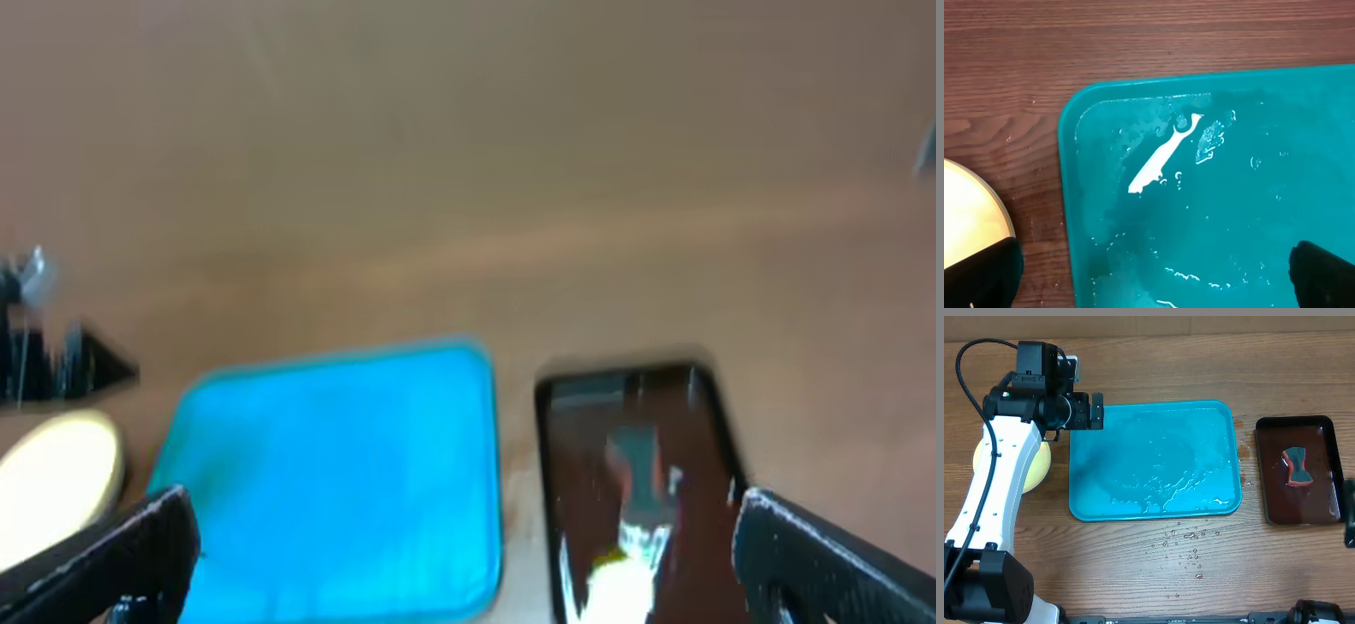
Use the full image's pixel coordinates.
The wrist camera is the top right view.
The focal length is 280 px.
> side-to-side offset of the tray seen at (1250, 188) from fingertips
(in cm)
10.0 cm right
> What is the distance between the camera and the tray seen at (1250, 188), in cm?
29.8 cm
